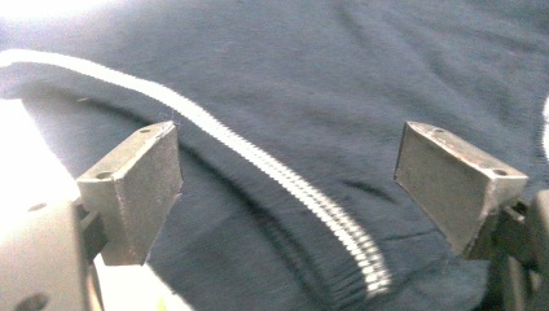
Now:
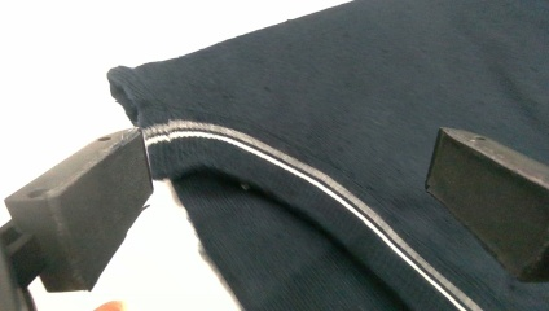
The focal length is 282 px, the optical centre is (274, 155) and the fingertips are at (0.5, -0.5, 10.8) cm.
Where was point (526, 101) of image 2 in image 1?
[359, 27]
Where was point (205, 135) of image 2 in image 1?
[43, 61]
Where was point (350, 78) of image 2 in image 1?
[202, 21]
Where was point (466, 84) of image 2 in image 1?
[308, 20]
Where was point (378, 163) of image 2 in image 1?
[209, 74]
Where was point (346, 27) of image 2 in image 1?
out of view
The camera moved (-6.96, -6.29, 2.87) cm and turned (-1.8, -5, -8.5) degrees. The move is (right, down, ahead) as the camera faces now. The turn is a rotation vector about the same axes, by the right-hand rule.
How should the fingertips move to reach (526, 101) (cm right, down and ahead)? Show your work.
In image 1: (359, 27)
Lens distortion: small
Without the rotation = (359, 27) rotated by (1.8, 5, 8.5) degrees = (408, 28)
Shift in x = 408 − 526 = -118 px
Pixels from centre = 408 − 274 = 134 px
Depth = (focal length × move right − pixels from centre × move ahead) / shift = (282 × (-6.96) − 134 × 2.87) / (-118) = (-1962.72 − 384.58) / (-118) = -2347.3 / (-118) = 19.9 cm
Right of the camera ≈ 18.0 cm
Down from the camera ≈ -3.8 cm
From the fingertips = (right, down, depth) − fingertips = (18.0, -3.8, 19.9) − (0.5, -0.5, 10.8) = (17.5, -3.3, 9.1) cm
Between the fingers? no
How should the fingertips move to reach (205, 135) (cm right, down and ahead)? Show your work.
In image 1: (43, 61)
Lens distortion: small
Without the rotation = (43, 61) rotated by (1.8, 5, 8.5) degrees = (95, 27)
Shift in x = 95 − 205 = -110 px
Pixels from centre = 95 − 274 = -179 px
Depth = (focal length × move right − pixels from centre × move ahead) / shift = (282 × (-6.96) − (-179) × 2.87) / (-110) = (-1962.72 − (-513.73)) / (-110) = -1448.99 / (-110) = 13.2 cm
Right of the camera = (x − centre x) × depth / focal length = (205 − 274) × 13.2 / 282 = -3.2 cm
Down from the camera = (y − centre y) × depth / focal length = (135 − 155) × 13.2 / 282 = -0.9 cm
From the fingertips = (right, down, depth) − fingertips = (-3.2, -0.9, 13.2) − (0.5, -0.5, 10.8) = (-3.7, -0.4, 2.4) cm
Between the fingers? no
